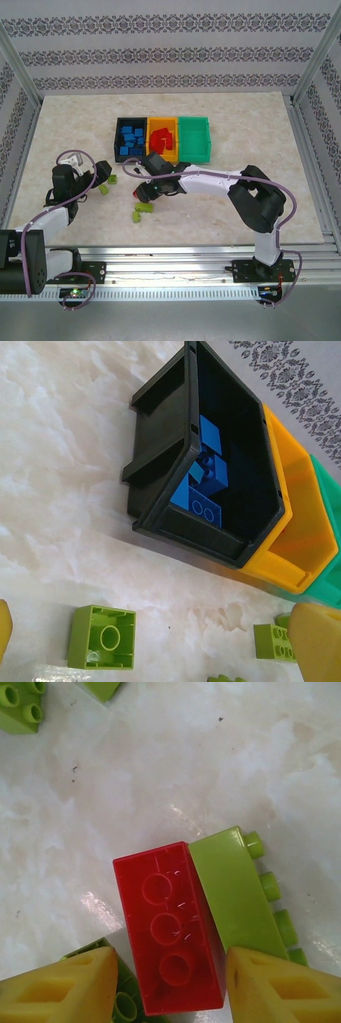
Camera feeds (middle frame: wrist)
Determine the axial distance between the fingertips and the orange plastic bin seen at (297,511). Around 9.5 in
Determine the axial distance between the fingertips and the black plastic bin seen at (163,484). Around 4.0 in
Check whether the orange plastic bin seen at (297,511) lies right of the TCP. Yes
